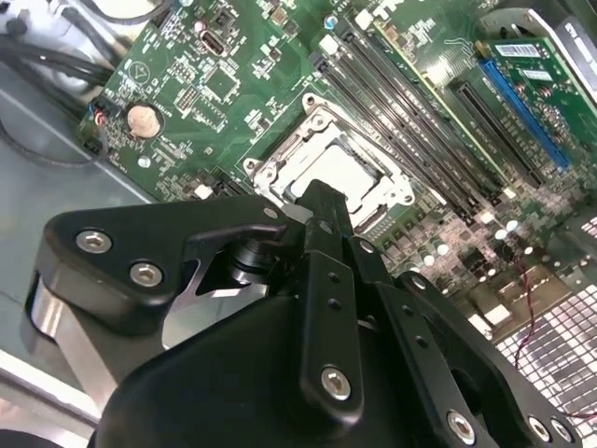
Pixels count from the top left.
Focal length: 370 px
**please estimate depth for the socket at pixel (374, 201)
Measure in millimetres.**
I'd estimate 250 mm.

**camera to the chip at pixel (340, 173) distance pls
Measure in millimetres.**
Depth: 240 mm.

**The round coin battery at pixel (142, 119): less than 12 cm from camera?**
no

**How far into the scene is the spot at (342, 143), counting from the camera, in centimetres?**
The depth is 23.6 cm.

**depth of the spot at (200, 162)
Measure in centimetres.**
Depth: 24.6 cm.

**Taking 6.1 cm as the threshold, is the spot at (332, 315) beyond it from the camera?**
yes

